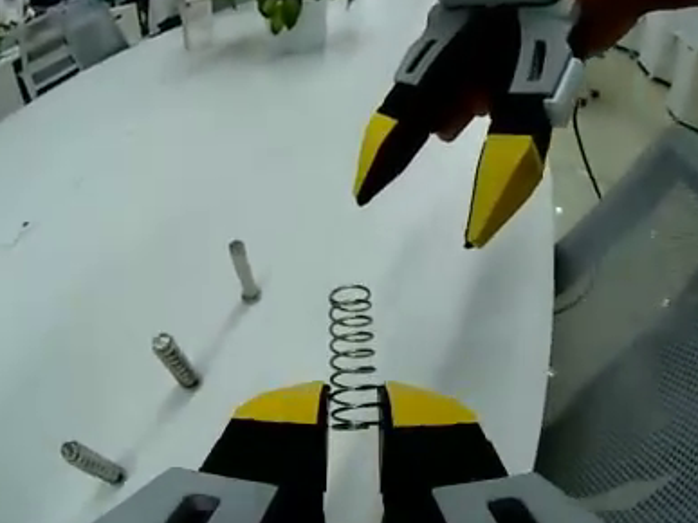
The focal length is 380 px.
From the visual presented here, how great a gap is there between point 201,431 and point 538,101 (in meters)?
0.266

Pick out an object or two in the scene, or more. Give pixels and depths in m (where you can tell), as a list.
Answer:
- bare metal pin (244, 273): 0.273 m
- loose spring (350, 339)

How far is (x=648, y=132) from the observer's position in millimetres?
2181

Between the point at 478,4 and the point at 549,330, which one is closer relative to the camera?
the point at 478,4

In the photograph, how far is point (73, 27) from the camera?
1.652 meters

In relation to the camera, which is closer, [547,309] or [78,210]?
[547,309]

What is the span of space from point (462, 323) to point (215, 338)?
0.185m

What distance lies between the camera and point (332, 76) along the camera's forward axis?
2.044 ft

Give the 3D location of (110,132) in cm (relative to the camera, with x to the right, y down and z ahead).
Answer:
(-39.5, -19.7, 51.3)

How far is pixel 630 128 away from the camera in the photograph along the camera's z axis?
2204mm

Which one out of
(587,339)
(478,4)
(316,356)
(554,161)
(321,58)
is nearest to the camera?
(478,4)

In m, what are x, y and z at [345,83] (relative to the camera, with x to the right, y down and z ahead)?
(-0.008, -0.297, 0.592)

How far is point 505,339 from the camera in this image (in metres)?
0.266

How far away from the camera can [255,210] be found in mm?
372

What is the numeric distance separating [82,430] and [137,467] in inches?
2.25

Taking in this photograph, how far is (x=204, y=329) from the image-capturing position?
27.7 cm

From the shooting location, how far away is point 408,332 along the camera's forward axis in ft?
0.902

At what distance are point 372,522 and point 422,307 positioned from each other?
0.537ft
